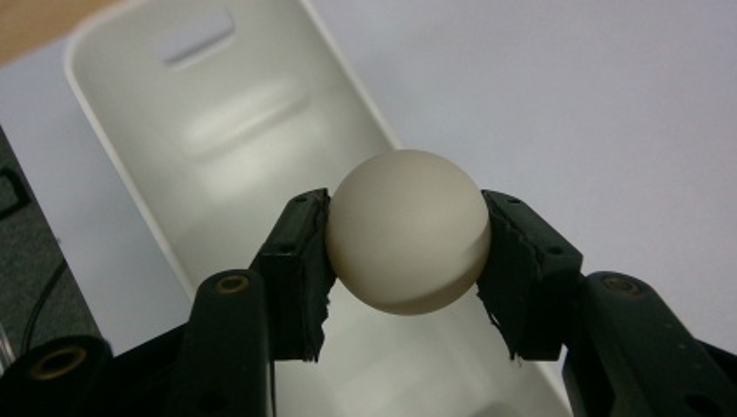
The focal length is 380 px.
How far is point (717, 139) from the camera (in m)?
0.248
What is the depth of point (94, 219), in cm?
23.0
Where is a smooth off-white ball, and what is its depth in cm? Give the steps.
Position in the image: (407, 233)
Opposite edges: (395, 313), (422, 152)
Size in pixels = √((422 − 395)² + (313 − 152)²) = 163 px
Physical size ≈ 4.0 cm
Distance = focal length × physical size ÷ size in pixels = 380 × 4.0 ÷ 163 = 9.3 cm
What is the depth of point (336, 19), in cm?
25.6
